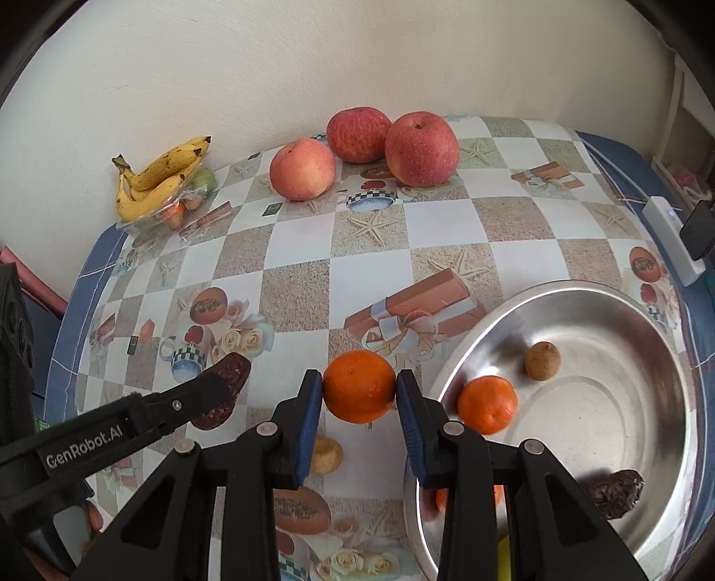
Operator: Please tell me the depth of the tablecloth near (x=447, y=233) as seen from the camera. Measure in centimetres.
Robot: 21.2
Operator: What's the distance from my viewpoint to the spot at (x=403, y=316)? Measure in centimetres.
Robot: 19.3
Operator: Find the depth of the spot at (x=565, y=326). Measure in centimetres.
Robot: 15.3
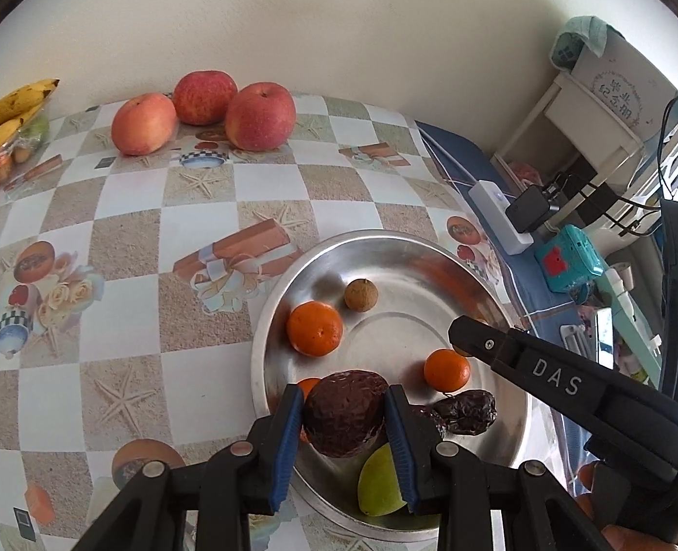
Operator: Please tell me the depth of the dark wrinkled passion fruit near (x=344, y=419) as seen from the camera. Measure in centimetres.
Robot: 10.1
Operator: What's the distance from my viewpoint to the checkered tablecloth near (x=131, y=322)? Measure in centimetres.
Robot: 16.7
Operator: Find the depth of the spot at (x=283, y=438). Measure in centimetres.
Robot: 7.7
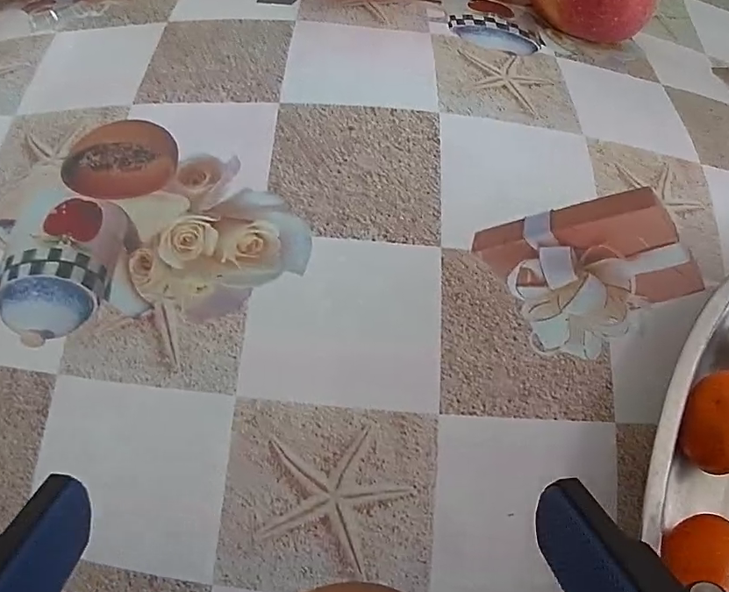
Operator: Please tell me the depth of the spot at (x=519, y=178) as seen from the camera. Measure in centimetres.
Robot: 20.5
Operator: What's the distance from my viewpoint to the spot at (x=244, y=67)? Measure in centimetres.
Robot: 22.1
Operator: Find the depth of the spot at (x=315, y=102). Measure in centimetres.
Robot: 21.4
